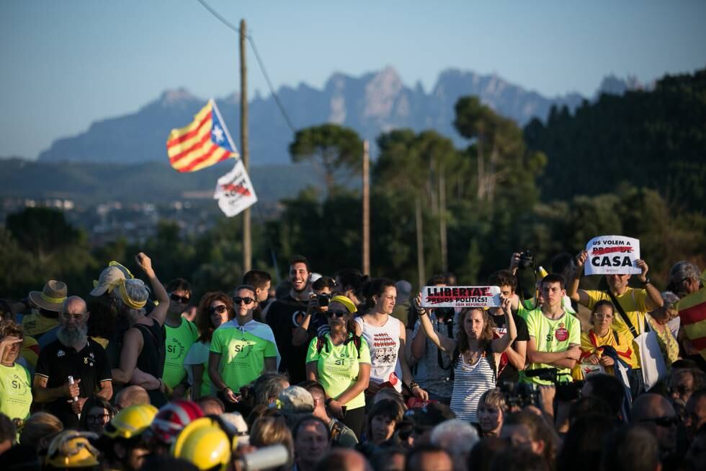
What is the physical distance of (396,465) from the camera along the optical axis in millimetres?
8820

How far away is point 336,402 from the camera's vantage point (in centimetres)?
1347

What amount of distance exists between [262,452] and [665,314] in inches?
289

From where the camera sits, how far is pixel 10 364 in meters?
12.5

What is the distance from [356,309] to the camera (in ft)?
50.3

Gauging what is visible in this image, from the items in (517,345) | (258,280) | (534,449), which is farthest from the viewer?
(258,280)

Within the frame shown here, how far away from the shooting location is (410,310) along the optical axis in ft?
51.5

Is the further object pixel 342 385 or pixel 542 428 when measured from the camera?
pixel 342 385

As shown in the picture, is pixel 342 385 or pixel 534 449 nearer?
pixel 534 449

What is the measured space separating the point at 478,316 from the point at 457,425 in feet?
12.3

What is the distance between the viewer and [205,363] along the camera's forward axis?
14383 millimetres

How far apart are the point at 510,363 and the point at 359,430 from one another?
132 cm

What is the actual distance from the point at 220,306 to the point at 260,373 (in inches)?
33.0

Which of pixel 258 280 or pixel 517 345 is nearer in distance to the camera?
pixel 517 345

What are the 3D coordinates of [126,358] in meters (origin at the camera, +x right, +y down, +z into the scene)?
(-1.72, 0.94, 13.35)

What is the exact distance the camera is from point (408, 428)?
34.3 ft

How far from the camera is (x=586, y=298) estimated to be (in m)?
15.4

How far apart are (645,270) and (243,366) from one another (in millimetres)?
3559

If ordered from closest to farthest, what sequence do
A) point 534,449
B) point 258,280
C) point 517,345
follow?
point 534,449
point 517,345
point 258,280

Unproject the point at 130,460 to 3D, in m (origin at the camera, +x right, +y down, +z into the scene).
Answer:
(-1.17, 1.18, 9.21)

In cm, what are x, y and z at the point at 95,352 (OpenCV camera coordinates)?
(-189, 85, 1284)

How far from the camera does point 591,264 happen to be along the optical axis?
48.8 ft

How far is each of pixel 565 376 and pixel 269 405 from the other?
9.29 ft
